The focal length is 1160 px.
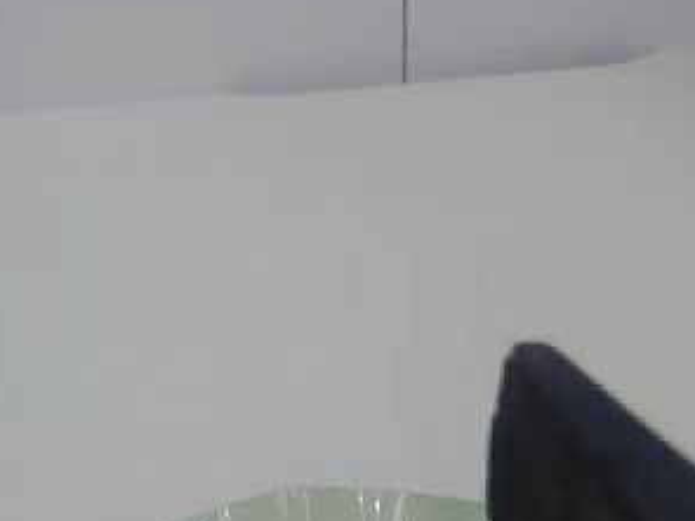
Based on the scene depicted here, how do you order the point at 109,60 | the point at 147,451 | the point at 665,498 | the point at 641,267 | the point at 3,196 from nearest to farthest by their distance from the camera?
1. the point at 665,498
2. the point at 147,451
3. the point at 641,267
4. the point at 3,196
5. the point at 109,60

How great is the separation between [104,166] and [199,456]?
0.350 meters

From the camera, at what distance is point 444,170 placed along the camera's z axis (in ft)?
2.720

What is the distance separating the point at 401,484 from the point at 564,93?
516 mm

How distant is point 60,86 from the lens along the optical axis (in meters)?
0.910

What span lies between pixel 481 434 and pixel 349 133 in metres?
0.376

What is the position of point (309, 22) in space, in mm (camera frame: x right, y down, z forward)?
(-30, -194, 936)

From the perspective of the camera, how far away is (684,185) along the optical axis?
80.8cm

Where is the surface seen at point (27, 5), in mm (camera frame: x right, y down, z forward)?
(-249, -197, 871)

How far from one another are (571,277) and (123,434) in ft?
0.925

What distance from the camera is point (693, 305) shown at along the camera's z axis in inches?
26.40

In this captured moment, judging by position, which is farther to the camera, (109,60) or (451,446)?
(109,60)

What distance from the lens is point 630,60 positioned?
102.7 cm

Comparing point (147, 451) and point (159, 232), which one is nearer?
point (147, 451)

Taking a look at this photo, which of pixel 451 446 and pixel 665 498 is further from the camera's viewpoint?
pixel 451 446

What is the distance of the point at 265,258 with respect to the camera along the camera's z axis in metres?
0.713

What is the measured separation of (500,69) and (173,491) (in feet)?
1.911

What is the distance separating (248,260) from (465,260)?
0.130m

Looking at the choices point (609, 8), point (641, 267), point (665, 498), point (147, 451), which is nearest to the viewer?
point (665, 498)

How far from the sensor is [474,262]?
70.9 cm

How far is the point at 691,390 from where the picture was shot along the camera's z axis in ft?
1.967

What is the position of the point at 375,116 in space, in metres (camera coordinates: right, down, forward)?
(0.023, -0.114, 0.920)

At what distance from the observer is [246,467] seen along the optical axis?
539mm
